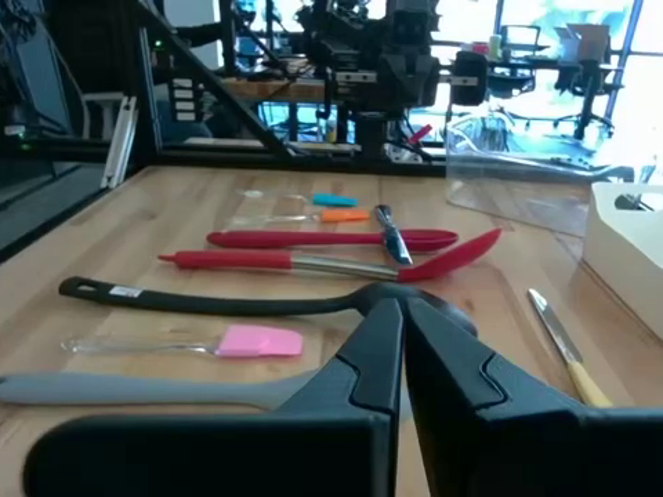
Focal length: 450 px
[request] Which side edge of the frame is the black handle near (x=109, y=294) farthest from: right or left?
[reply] right
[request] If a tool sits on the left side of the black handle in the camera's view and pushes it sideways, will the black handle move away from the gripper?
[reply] no
